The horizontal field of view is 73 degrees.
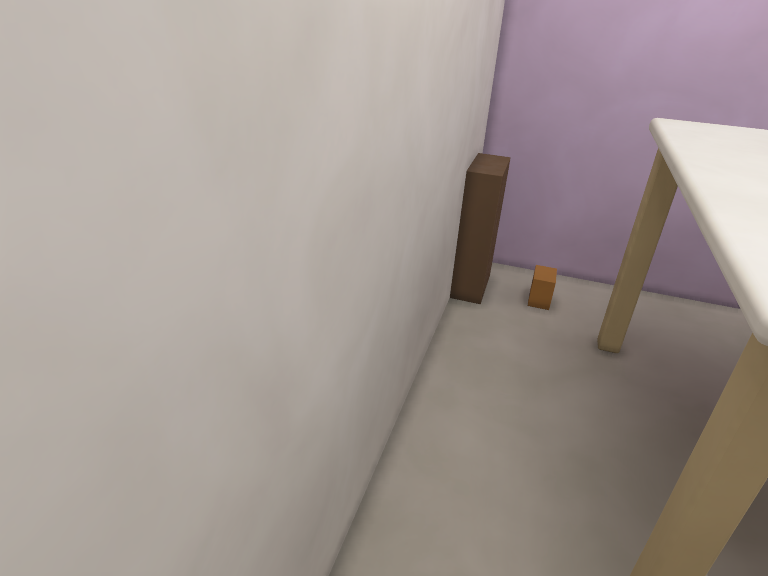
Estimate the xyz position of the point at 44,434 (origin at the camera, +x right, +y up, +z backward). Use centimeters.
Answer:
(-19.8, -8.5, -30.0)

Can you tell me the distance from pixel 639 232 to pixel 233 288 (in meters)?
1.373

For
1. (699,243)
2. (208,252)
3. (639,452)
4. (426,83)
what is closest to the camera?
(208,252)

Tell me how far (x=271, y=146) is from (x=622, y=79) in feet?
5.563

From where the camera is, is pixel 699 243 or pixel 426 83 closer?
pixel 426 83

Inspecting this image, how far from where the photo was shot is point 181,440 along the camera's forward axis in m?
0.436

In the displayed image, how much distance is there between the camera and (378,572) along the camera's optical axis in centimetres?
103.9

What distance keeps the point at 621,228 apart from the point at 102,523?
2033 millimetres

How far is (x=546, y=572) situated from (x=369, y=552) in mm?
365

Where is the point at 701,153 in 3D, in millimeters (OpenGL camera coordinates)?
(689, 292, -1116)

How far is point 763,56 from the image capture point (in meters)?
1.623

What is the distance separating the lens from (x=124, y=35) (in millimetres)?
297

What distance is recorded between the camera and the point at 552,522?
1.156 metres

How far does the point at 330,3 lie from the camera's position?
0.535 meters

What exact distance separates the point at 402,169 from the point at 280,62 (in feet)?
1.612

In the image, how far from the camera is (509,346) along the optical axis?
1.722 metres

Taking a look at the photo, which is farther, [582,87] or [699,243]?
[699,243]

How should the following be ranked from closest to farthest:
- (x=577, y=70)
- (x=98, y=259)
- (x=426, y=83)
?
(x=98, y=259) < (x=426, y=83) < (x=577, y=70)

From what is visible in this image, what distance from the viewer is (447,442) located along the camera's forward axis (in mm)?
1345

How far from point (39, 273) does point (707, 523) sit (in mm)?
863

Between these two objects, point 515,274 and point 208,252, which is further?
point 515,274

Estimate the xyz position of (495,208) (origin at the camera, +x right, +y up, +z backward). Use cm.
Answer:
(37.9, 27.0, -174.8)

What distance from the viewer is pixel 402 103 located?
85.5 centimetres
